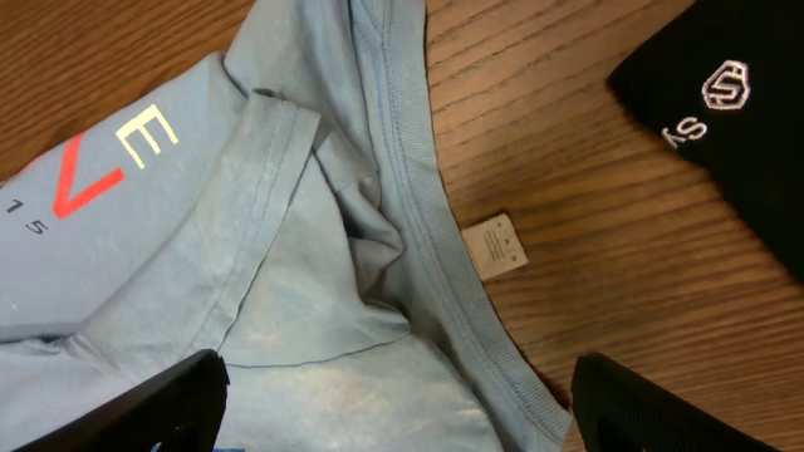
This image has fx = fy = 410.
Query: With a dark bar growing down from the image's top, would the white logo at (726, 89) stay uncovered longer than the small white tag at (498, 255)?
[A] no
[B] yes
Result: A
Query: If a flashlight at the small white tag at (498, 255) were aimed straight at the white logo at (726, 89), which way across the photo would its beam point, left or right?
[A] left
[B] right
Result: B
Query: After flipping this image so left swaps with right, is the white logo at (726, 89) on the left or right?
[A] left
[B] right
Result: A
